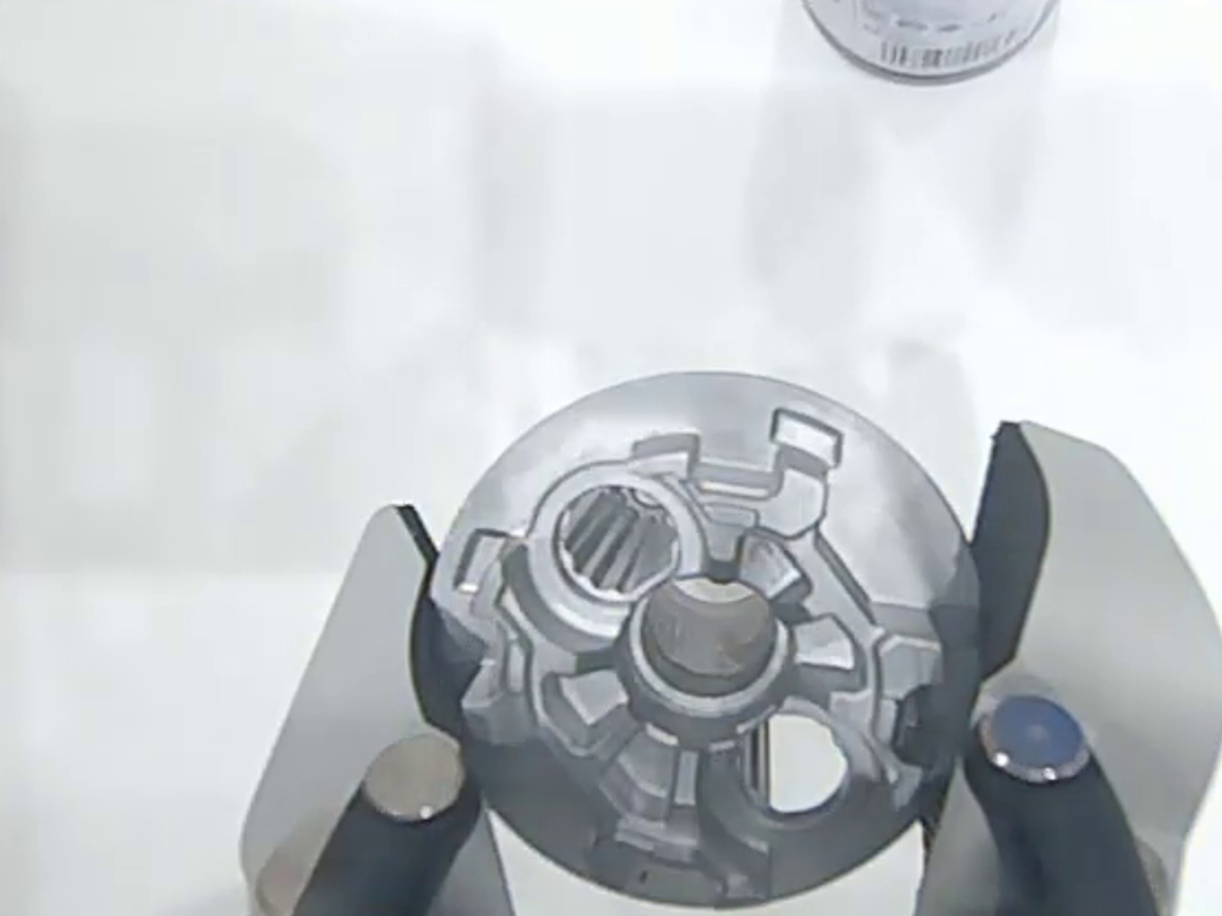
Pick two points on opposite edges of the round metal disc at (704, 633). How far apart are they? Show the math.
Actual size: about 5.2 cm
Edge pixels: (704, 373), (704, 903)
Apparent size = 903 - 373 = 530 px
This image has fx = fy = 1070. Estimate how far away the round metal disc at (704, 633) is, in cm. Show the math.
Distance from the camera = focal length * actual size / apparent size = 1070 * 5.2 / 530 = 10.5 cm
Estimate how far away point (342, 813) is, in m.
0.09
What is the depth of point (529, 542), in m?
0.10
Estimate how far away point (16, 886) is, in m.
0.21
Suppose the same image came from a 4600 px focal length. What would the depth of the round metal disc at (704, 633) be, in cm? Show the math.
Distance from the camera = focal length * actual size / apparent size = 4600 * 5.2 / 530 = 45.1 cm
